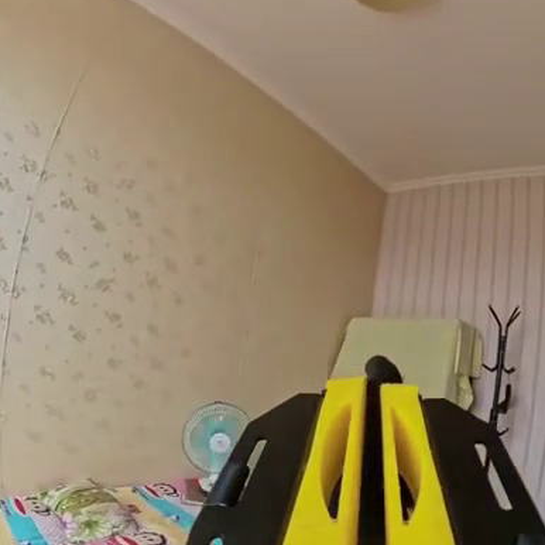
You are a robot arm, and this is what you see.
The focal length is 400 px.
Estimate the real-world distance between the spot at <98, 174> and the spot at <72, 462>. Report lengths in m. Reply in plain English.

The straight-line distance between the spot at <98, 174> and the spot at <72, 462> is 1.54 m.

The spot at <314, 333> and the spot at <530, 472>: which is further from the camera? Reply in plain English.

Between the spot at <314, 333> and the spot at <530, 472>, the one lying at greater depth is the spot at <314, 333>.

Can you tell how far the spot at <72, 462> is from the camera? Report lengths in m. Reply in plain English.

Judging by eye, the spot at <72, 462> is 1.88 m from the camera.

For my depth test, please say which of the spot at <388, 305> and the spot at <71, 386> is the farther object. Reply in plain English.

Comparing the spot at <388, 305> with the spot at <71, 386>, the object at greater depth is the spot at <388, 305>.

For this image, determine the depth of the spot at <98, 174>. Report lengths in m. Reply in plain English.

The distance from the camera to the spot at <98, 174> is 2.23 m.

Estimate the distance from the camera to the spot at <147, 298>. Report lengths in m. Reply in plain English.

The distance from the camera to the spot at <147, 298> is 2.34 m.

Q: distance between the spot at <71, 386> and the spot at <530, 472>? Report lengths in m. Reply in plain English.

Taking depth into account, the spot at <71, 386> and the spot at <530, 472> are 3.05 m apart.

